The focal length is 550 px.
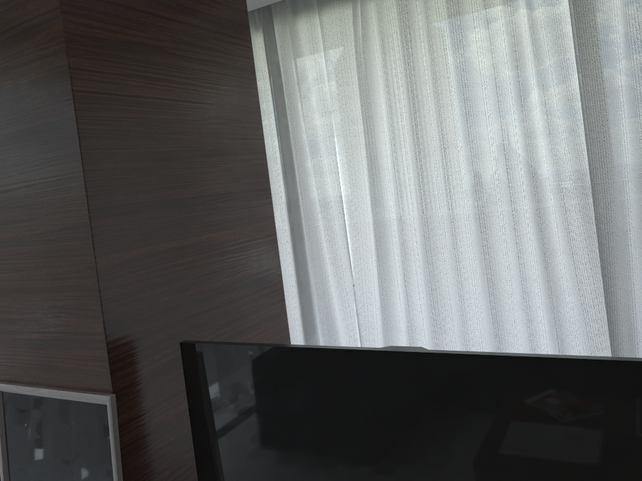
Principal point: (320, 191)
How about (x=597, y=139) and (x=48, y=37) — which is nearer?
(x=48, y=37)

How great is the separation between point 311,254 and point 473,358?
1.73 m

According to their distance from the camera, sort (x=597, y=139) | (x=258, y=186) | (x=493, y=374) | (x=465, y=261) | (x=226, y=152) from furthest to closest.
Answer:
(x=465, y=261) → (x=597, y=139) → (x=258, y=186) → (x=226, y=152) → (x=493, y=374)

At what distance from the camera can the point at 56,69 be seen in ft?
4.52

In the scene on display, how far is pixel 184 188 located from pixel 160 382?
1.81 feet

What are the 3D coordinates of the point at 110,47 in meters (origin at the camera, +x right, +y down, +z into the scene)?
(-0.56, -0.38, 1.47)

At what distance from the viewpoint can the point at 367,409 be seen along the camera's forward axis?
3.92ft

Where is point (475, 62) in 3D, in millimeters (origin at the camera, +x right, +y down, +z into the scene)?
(664, -554, 2379)

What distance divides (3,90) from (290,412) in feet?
3.71

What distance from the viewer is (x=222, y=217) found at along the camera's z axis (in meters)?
1.79

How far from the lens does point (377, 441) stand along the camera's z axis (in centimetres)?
119

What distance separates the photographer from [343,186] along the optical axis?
2.70 metres

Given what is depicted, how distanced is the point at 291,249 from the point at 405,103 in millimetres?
966

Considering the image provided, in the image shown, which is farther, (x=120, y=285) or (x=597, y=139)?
(x=597, y=139)

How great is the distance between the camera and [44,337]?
148 cm

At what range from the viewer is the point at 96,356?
1.39 metres

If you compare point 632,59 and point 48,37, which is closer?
point 48,37

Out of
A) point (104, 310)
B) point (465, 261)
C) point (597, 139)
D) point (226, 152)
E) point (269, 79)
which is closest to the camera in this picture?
point (104, 310)

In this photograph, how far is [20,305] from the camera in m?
1.53

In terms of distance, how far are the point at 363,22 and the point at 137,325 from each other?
171 centimetres

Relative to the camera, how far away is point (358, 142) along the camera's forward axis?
267 centimetres

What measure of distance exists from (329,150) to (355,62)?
0.44 metres

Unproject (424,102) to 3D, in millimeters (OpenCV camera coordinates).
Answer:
(463, -399, 2487)
